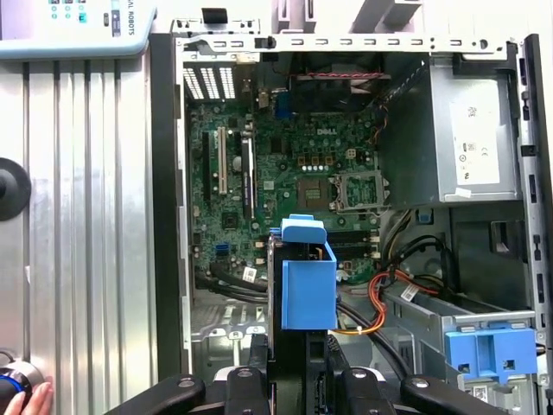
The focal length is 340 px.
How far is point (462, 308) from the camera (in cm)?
36.2
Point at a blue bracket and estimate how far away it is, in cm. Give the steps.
Location: (308, 280)
Opposite edges: (283, 272), (336, 272)
Apparent span = 336 - 283 = 53 px
Physical span ≈ 1.9 cm
Distance = focal length · physical span / apparent span = 340 · 1.9 / 53 = 12.2 cm
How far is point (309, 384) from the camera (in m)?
0.127
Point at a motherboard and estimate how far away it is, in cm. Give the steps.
Location: (265, 166)
Opposite edges: (192, 190), (385, 193)
Apparent span = √((385 - 192)² + (193 - 190)²) = 193 px
Physical span ≈ 24.9 cm
Distance = focal length · physical span / apparent span = 340 · 24.9 / 193 = 43.9 cm
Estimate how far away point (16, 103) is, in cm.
45.4
